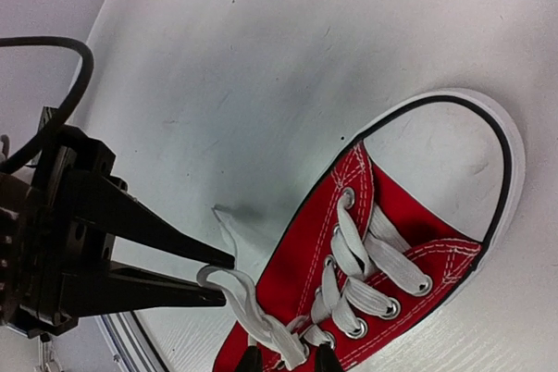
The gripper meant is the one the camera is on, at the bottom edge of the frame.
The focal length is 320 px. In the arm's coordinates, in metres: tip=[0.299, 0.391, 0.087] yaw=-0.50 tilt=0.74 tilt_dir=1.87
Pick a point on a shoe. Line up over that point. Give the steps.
Shoe: at (405, 216)
Spot straight below the gripper: (341, 322)
Gap right in the image ~ 0.023 m
Gap up in the image ~ 0.044 m
Image right, in the arm's axes = (cos(yaw), sin(yaw)) = (cos(-0.50), sin(-0.50)) = (0.878, -0.479)
Image up, in the arm's axes = (-sin(yaw), cos(yaw)) = (0.479, 0.878)
Move = gap right * image right + gap up * image up = 0.023 * (0.878, -0.479) + 0.044 * (0.479, 0.878) = (0.041, 0.028) m
New position = tip + move = (0.299, 0.391) + (0.041, 0.028) = (0.340, 0.419) m
Length of the move = sqrt(0.041**2 + 0.028**2) = 0.050 m
Lined up before the move (within 0.02 m)? 0.050 >= 0.02, so no
